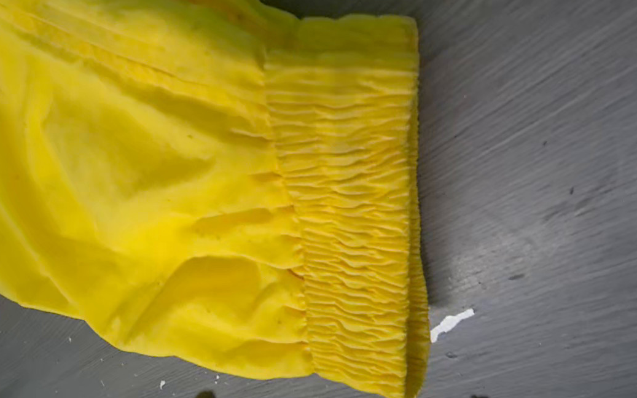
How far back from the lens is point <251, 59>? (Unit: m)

0.131

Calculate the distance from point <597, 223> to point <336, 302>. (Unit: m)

0.113

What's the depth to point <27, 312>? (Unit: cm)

49.9

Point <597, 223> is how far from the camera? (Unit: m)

0.162

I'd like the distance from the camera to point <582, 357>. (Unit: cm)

18.9

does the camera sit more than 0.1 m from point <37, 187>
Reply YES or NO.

YES

